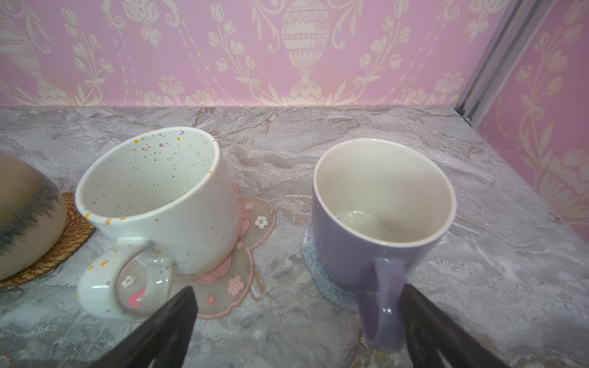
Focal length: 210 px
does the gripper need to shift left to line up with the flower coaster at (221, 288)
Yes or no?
Yes.
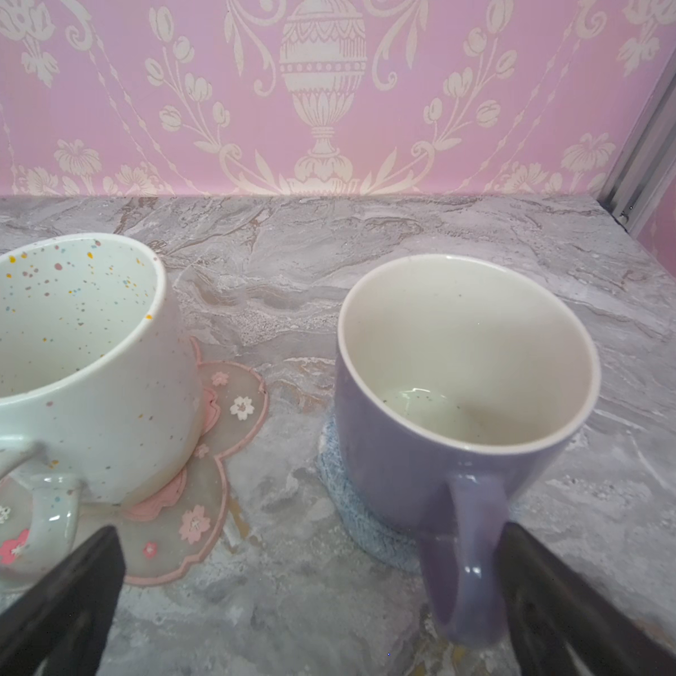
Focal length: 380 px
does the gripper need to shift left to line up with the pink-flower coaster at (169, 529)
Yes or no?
Yes.
